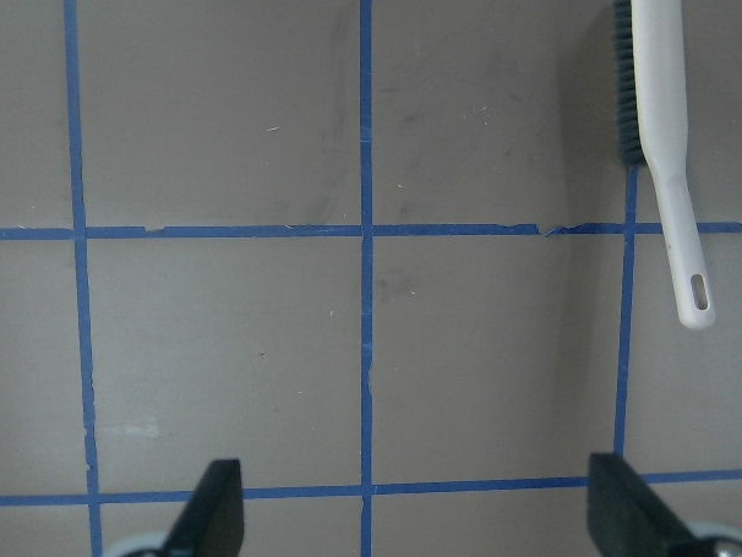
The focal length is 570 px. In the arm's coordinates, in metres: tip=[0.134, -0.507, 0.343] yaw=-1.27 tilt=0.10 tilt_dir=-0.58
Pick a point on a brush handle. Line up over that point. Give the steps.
Brush handle: pixel (681, 238)
Going straight down, the gripper lands at: (358, 313)
Offset right in the picture ≈ 0.252 m
Offset up in the picture ≈ 0.062 m
Picture right, in the arm's axes = (cos(yaw), sin(yaw)) = (cos(-1.27), sin(-1.27)) = (0.296, -0.955)
Picture up, in the arm's axes = (-sin(yaw), cos(yaw)) = (0.955, 0.296)
Move = offset right × picture right + offset up × picture up = 0.252 × (0.296, -0.955) + 0.062 × (0.955, 0.296) = (0.134, -0.222) m
Goal = tip + move = (0.134, -0.507) + (0.134, -0.222) = (0.268, -0.729) m
Length of the move = √(0.134² + (-0.222)²) = 0.259 m
Lined up to begin with (within 0.02 m)? 0.259 ≥ 0.02, so no
